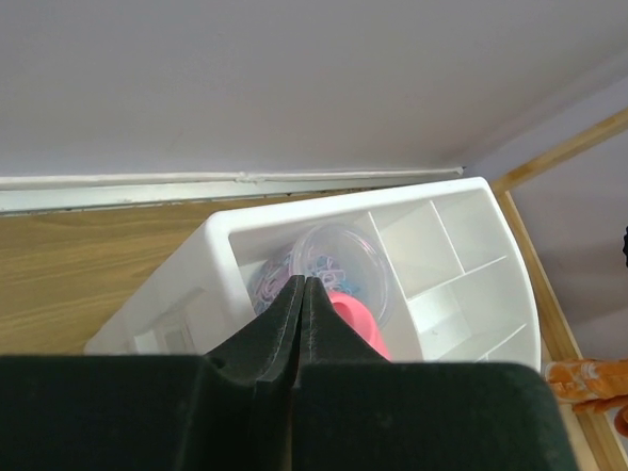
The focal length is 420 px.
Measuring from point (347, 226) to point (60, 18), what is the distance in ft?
0.692

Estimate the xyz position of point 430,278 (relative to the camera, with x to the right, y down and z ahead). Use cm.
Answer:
(8.4, 3.1, 30.1)

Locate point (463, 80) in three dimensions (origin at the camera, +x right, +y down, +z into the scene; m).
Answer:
(0.181, -0.188, 0.498)

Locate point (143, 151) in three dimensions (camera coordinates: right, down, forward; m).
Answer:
(-0.168, -0.082, 0.412)

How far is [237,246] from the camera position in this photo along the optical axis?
19.7 cm

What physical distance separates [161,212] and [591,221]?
724mm

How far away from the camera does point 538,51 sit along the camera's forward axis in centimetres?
49.3

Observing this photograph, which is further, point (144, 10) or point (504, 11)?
point (504, 11)

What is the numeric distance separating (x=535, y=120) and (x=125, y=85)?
0.696m

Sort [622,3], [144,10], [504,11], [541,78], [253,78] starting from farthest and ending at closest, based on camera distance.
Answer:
[541,78], [622,3], [504,11], [253,78], [144,10]

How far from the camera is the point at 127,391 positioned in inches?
1.30

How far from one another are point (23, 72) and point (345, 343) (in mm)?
304

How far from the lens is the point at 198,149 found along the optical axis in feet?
1.459

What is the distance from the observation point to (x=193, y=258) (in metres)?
0.186

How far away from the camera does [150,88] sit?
331 mm

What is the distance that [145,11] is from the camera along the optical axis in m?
0.263

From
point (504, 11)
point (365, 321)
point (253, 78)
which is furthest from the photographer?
point (504, 11)

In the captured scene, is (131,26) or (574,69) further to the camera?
(574,69)

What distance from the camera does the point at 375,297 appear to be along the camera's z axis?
0.228m

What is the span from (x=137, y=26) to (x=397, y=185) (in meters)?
0.532

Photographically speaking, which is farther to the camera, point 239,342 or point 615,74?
point 615,74

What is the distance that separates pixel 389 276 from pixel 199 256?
0.107 meters

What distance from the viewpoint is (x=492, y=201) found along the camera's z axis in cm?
30.9
